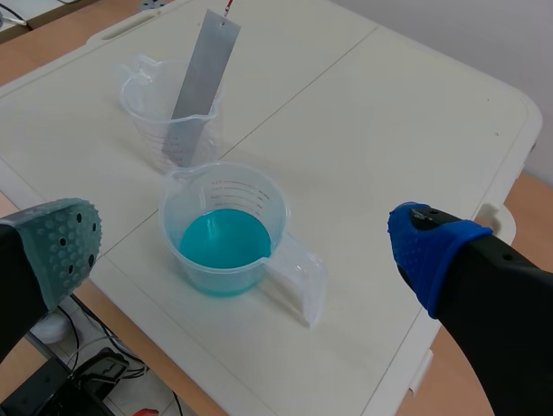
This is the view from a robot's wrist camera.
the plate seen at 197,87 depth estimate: 34cm
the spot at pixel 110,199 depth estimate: 35cm
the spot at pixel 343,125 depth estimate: 43cm
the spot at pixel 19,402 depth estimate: 41cm
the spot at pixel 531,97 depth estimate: 61cm
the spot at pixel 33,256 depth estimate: 8cm
